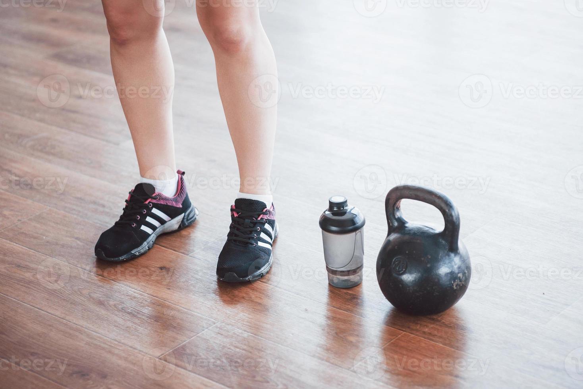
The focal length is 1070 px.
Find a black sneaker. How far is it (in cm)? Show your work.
Pixel: (145, 221)
Endpoints: (96, 256), (187, 193)
Size in the image = sqrt((187 - 96)**2 + (256 - 193)**2) = 111 px
Real size ~ 23.9 cm
Distance from the camera = focal length * real size / size in the image = 1070 * 23.9 / 111 = 230.4 cm
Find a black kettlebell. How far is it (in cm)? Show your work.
Pixel: (422, 256)
Endpoints: (413, 185), (428, 313)
Size in the image = sqrt((428 - 413)**2 + (313 - 185)**2) = 129 px
Real size ~ 24.1 cm
Distance from the camera = focal length * real size / size in the image = 1070 * 24.1 / 129 = 199.9 cm
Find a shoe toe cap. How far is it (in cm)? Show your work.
Pixel: (240, 262)
Endpoints: (217, 265), (269, 260)
Size in the image = sqrt((269 - 217)**2 + (265 - 260)**2) = 52 px
Real size ~ 10.7 cm
Distance from the camera = focal length * real size / size in the image = 1070 * 10.7 / 52 = 220.2 cm
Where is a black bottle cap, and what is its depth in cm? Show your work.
Pixel: (341, 216)
Endpoints: (322, 214), (364, 221)
Size in the image = sqrt((364 - 322)**2 + (221 - 214)**2) = 43 px
Real size ~ 8.4 cm
Distance from the camera = focal length * real size / size in the image = 1070 * 8.4 / 43 = 209.0 cm
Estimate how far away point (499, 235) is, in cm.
229.4
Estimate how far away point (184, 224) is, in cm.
238.1
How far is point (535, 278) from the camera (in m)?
2.149
